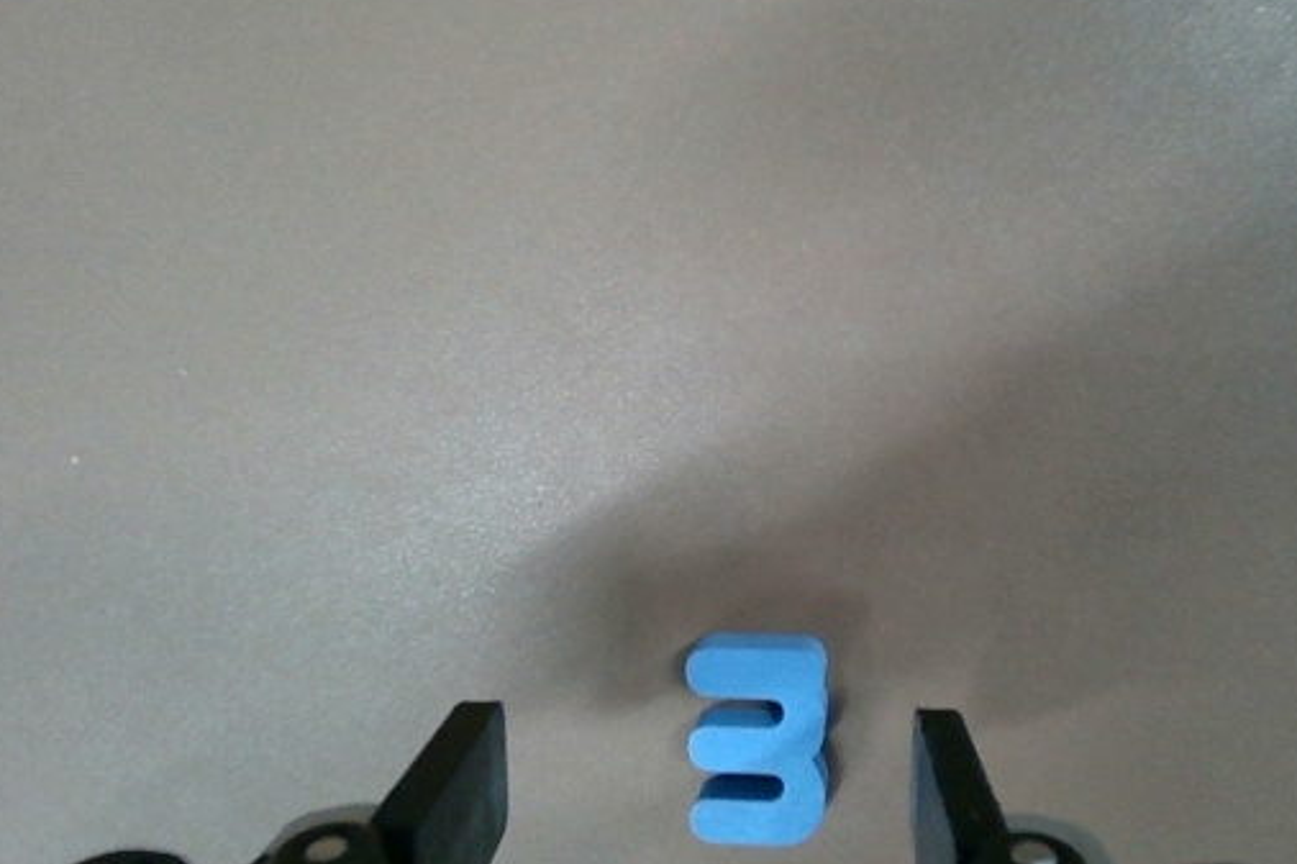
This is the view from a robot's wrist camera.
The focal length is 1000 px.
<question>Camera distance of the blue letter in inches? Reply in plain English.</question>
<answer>That's 6.8 inches.</answer>
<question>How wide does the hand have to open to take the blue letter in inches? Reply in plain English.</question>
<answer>Roughly 0.9 inches.</answer>
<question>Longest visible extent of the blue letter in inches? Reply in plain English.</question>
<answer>Roughly 1.5 inches.</answer>
